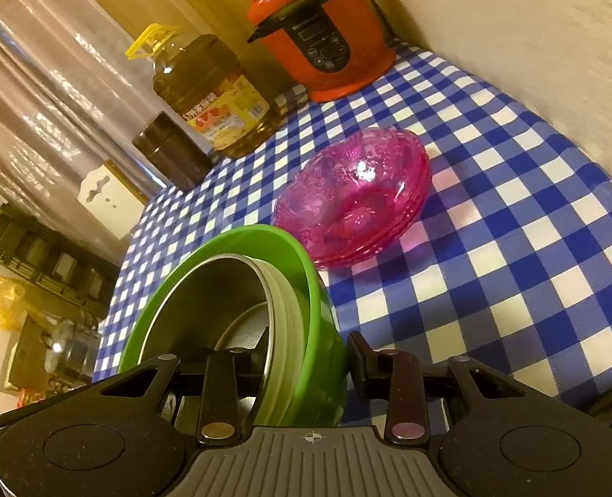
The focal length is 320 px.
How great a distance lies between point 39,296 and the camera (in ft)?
5.221

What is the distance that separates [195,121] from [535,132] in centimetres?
58.0

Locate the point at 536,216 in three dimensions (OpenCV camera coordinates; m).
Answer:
(0.196, -0.029, 0.226)

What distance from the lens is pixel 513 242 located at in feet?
0.750

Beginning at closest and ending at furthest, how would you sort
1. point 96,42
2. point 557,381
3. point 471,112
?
point 557,381 < point 471,112 < point 96,42

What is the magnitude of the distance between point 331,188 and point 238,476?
14.05 inches

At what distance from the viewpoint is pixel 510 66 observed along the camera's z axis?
0.922 feet

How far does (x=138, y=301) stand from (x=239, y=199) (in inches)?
11.21

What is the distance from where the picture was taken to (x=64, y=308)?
1739mm

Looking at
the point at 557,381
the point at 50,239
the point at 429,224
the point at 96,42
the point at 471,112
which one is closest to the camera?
the point at 557,381

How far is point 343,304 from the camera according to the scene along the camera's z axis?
298 millimetres

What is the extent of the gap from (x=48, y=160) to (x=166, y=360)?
2194mm

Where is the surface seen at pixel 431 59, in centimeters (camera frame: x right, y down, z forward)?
(21.7, -33.4, 47.1)

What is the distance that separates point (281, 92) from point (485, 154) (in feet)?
1.915

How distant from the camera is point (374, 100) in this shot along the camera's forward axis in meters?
0.492

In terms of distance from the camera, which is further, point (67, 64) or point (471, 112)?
point (67, 64)

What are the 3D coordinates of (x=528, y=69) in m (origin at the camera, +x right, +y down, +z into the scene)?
(0.236, -0.196, 0.248)

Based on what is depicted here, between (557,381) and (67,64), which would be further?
(67,64)

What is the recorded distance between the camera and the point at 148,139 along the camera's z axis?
64.7 cm

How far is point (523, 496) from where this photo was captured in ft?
0.104

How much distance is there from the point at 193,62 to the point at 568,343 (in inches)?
26.22

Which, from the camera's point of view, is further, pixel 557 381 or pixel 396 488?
pixel 557 381

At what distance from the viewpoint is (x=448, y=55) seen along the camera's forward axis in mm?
443
